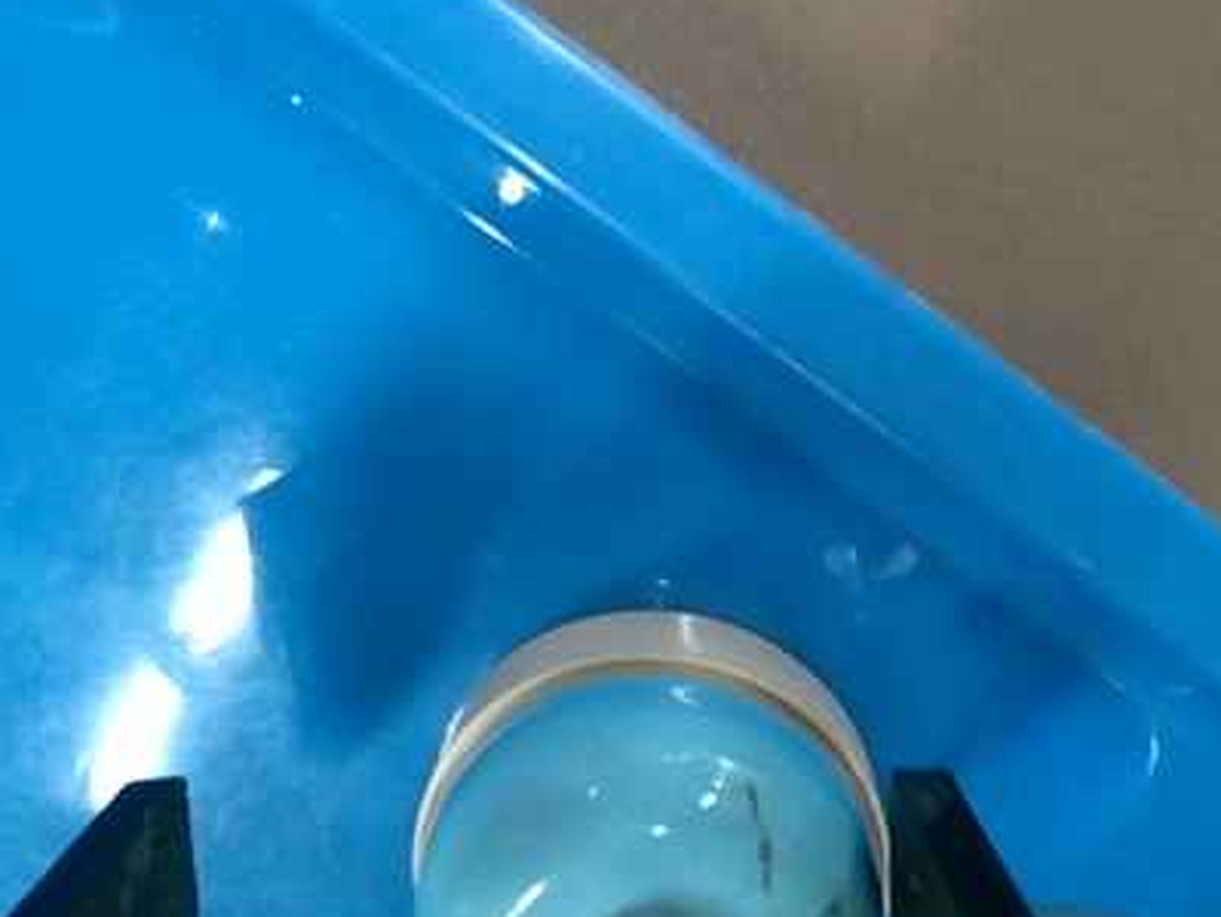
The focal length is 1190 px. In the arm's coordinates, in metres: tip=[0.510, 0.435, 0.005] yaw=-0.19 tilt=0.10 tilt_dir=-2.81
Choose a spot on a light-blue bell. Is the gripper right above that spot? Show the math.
Light-blue bell: pixel (654, 869)
Going straight down, the gripper lands at: (538, 795)
Offset right in the image ~ 0.017 m
Offset up in the image ~ 0.006 m (measured parallel to the ground, though from here the point appears below the landing spot)
Image right, in the arm's axes = (cos(yaw), sin(yaw)) = (cos(-0.19), sin(-0.19)) = (0.982, -0.189)
Image up, in the arm's axes = (-sin(yaw), cos(yaw)) = (0.189, 0.982)
Move = offset right * image right + offset up * image up = 0.017 * (0.982, -0.189) + 0.006 * (0.189, 0.982) = (0.018, 0.003) m
Goal = tip + move = (0.510, 0.435) + (0.018, 0.003) = (0.528, 0.438) m
Distance to move = sqrt(0.018**2 + 0.003**2) = 0.018 m
Lined up (within 0.02 m)? 0.018 < 0.02, so yes
